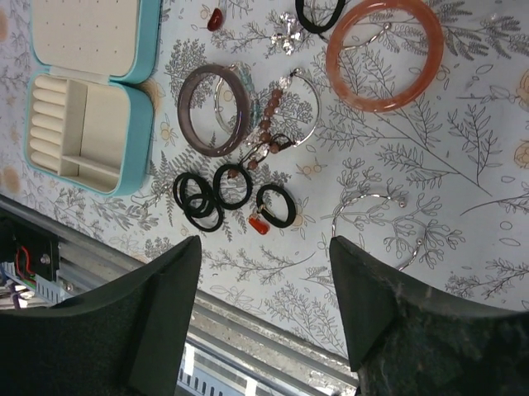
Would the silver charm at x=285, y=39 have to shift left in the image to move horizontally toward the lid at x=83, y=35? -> yes
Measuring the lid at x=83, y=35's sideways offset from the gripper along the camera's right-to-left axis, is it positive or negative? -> positive
